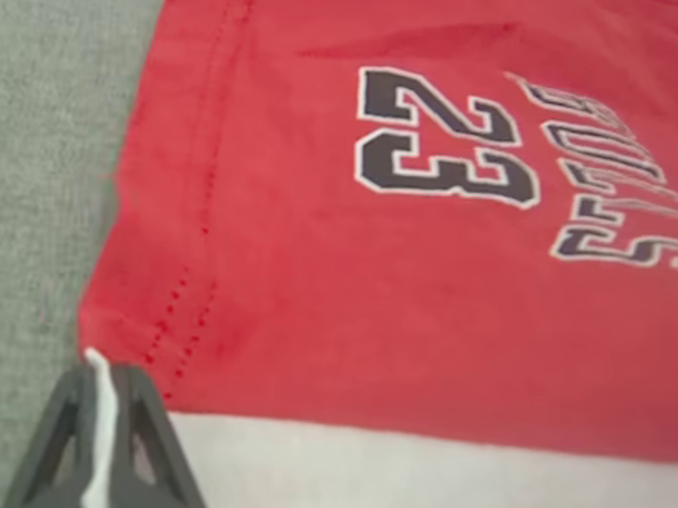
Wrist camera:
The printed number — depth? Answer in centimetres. 16.8
